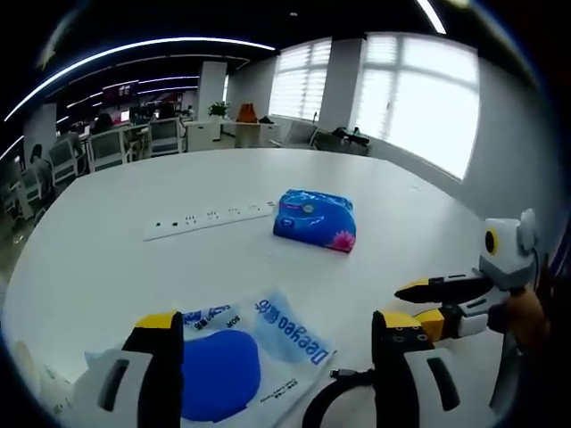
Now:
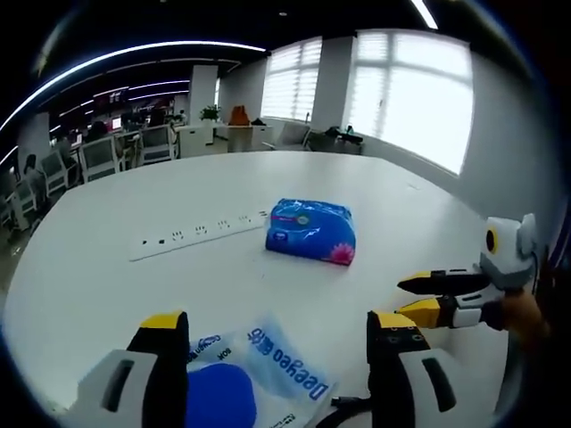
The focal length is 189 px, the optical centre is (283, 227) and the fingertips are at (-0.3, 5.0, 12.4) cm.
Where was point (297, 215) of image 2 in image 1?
[303, 204]
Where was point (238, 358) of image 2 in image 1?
[246, 324]
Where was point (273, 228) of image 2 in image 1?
[281, 215]
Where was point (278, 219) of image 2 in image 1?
[286, 207]
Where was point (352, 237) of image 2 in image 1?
[353, 226]
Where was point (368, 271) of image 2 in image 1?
[368, 260]
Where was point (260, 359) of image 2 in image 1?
[266, 327]
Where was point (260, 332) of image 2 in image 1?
[267, 303]
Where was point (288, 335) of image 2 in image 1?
[293, 307]
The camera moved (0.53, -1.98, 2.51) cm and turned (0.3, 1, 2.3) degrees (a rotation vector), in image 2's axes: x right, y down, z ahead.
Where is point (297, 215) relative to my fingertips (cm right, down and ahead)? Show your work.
Same point in image 1: (303, 204)
Lens distortion: small
Corrected for the turn = (303, 204) rotated by (-0.3, -1, -2.3) degrees = (299, 204)
Shift in y = 204 - 215 = -11 px
Pixels from centre = 204 - 227 = -23 px
Depth = (focal length × move down - pixels from centre × move ahead) / shift = (189 × (-1.98) - (-23) × 2.51) / (-11) = (-374.22 - (-57.73)) / (-11) = -316.49 / (-11) = 28.8 cm
Right of the camera = (x - centre x) × depth / focal length = (297 - 283) × 28.8 / 189 = 2.1 cm
Down from the camera = (y - centre y) × depth / focal length = (215 - 227) × 28.8 / 189 = -1.8 cm
Offset = (right, down, depth) - fingertips = (2.1, -1.8, 28.8) - (-0.3, 5.0, 12.4) = (2.4, -6.8, 16.4) cm
Between the fingers? no
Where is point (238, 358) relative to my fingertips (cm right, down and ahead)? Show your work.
Same point in image 1: (246, 324)
Lens distortion: too large to triangulate
Estimated depth ≈ 13.7 cm
Right of the camera ≈ -4.0 cm
Down from the camera ≈ 11.8 cm
Offset = (right, down, depth) - fingertips = (-4.0, 11.8, 13.7) - (-0.3, 5.0, 12.4) = (-3.7, 6.8, 1.3) cm
Between the fingers? no
